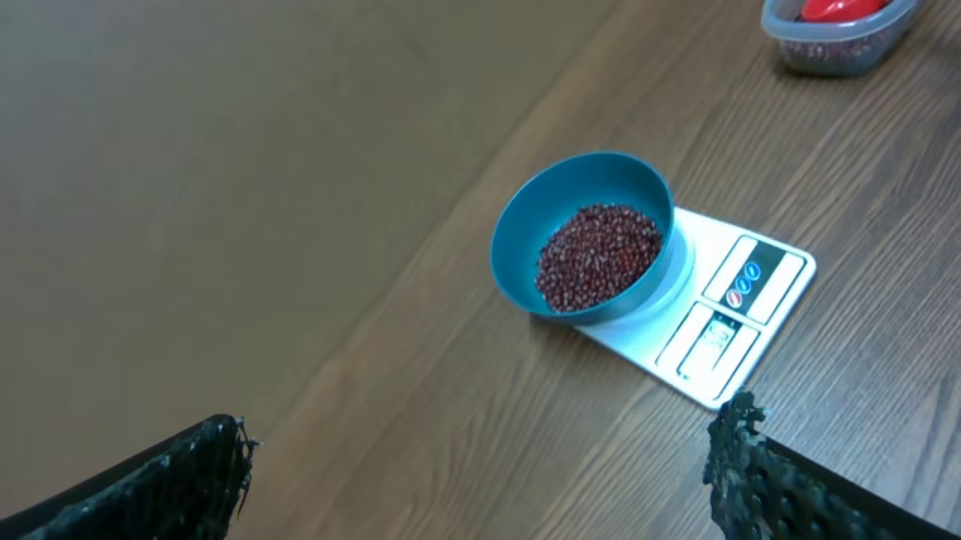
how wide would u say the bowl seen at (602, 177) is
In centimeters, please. 16.2 cm
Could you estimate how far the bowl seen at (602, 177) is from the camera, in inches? 18.6 in
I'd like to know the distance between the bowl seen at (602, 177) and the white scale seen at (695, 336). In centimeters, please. 17.1 cm
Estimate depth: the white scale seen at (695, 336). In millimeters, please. 406 mm
